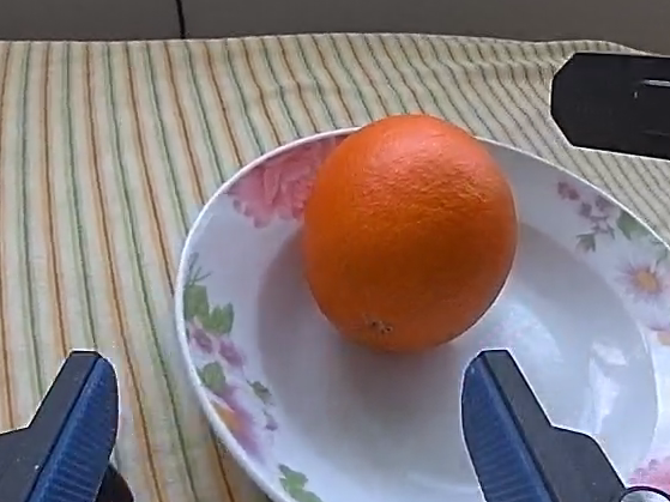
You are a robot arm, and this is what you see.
width of the big orange at pixel x=408, y=236 in m?
0.061
How far does the camera sit from the big orange at pixel x=408, y=236 in m?
0.190
